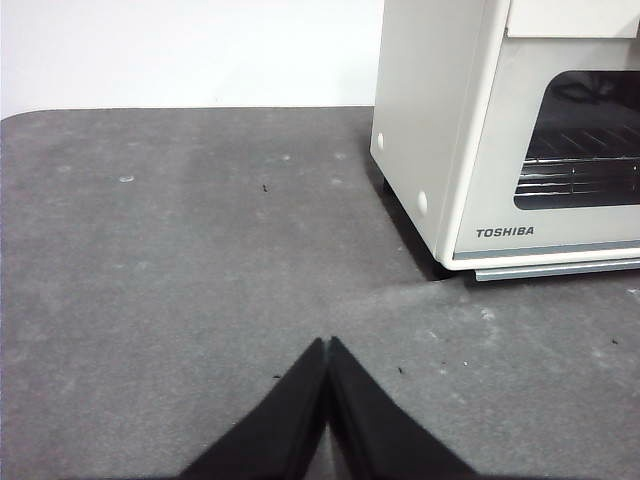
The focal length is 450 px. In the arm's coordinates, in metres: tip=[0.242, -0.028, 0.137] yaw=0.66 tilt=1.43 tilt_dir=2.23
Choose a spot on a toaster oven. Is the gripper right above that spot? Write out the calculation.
Toaster oven: at (505, 139)
Where the gripper would land: below the image
Gap right in the image ≈ 0.103 m
Gap up in the image ≈ 0.167 m
Image right, in the arm's axes = (cos(yaw), sin(yaw)) = (cos(0.66), sin(0.66)) = (0.790, 0.613)
Image up, in the arm's axes = (-sin(yaw), cos(yaw)) = (-0.613, 0.790)
Move = gap right × image right + gap up × image up = 0.103 × (0.790, 0.613) + 0.167 × (-0.613, 0.790) = (-0.021, 0.195) m
Goal = tip + move = (0.242, -0.028) + (-0.021, 0.195) = (0.221, 0.167) m
Distance to move = √((-0.021)² + 0.195²) = 0.196 m
Lined up (within 0.02 m)? 0.196 ≥ 0.02, so no
